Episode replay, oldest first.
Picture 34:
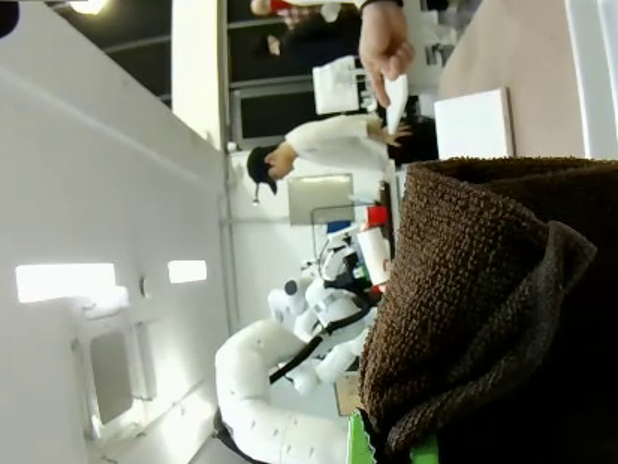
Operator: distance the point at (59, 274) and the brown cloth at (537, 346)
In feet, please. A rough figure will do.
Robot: 10 feet
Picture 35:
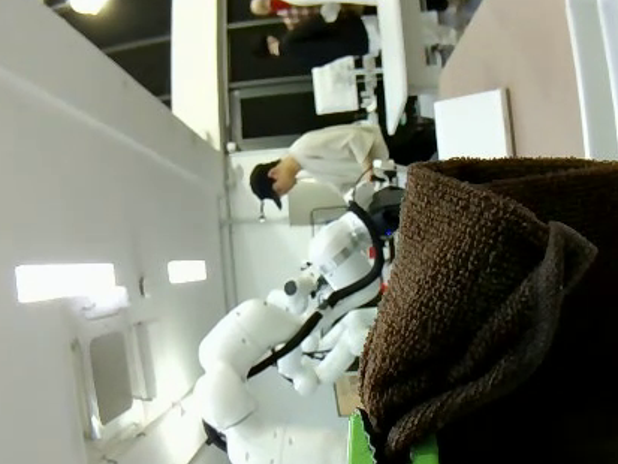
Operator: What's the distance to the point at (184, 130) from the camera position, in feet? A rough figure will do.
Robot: 17 feet
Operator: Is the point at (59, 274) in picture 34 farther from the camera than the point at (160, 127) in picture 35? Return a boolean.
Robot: false
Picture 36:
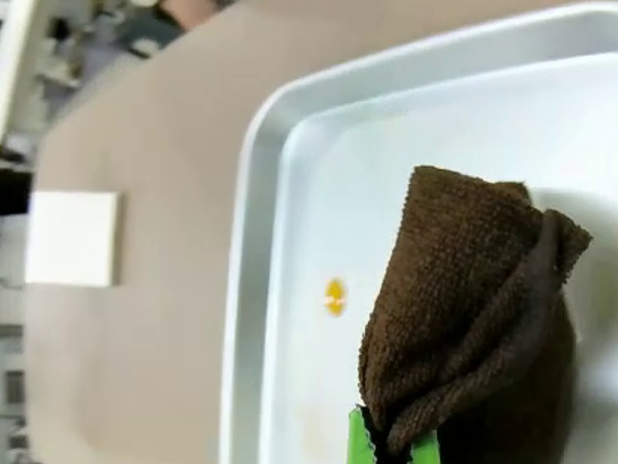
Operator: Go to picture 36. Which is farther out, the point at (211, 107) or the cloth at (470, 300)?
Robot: the point at (211, 107)
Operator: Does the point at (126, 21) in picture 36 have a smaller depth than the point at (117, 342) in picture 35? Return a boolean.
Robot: true
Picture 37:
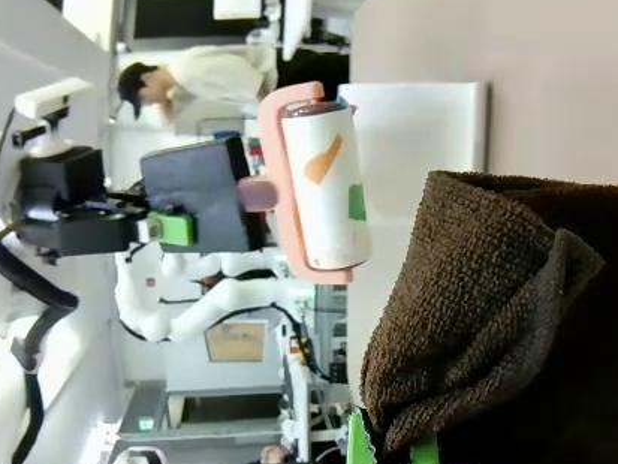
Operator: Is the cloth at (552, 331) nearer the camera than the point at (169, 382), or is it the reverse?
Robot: the cloth at (552, 331)
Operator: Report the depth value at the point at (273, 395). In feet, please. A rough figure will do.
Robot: 18 feet
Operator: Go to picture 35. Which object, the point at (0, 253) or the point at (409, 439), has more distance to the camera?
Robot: the point at (0, 253)
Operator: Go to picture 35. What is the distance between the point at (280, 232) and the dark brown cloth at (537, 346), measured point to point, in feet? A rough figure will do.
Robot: 20 feet
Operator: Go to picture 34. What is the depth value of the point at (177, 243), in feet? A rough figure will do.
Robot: 15 feet
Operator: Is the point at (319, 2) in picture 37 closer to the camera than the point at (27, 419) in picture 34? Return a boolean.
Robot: true
